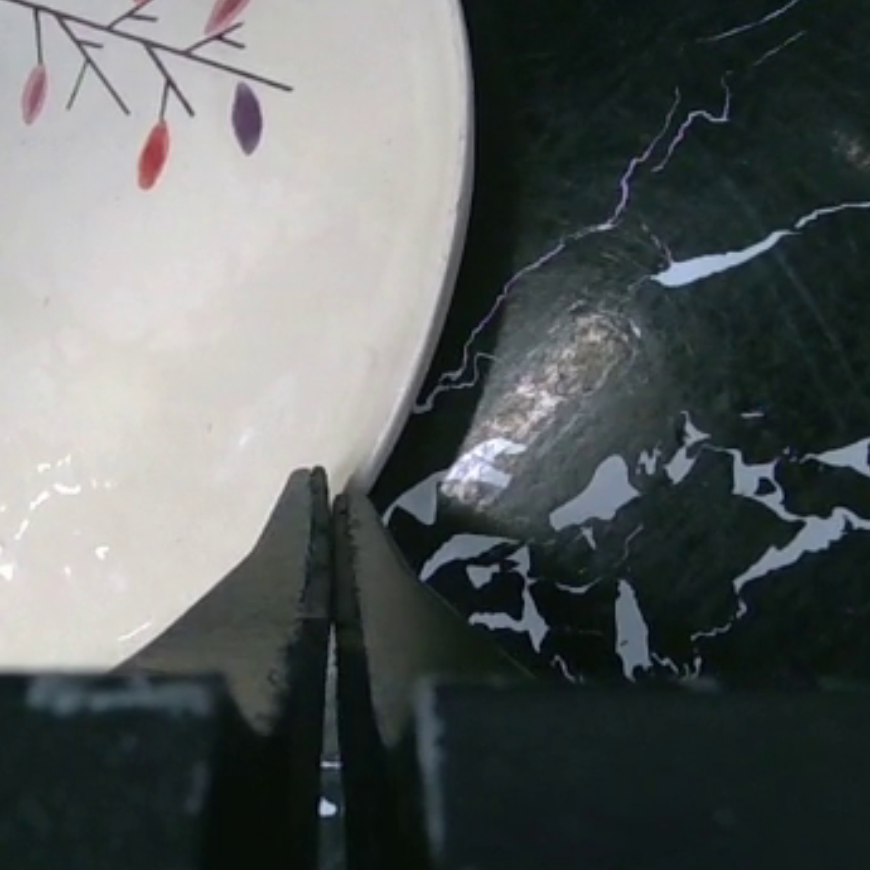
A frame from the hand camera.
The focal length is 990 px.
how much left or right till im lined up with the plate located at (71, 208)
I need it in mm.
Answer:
left by 52 millimetres
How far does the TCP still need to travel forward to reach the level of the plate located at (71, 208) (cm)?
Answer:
7.1 centimetres
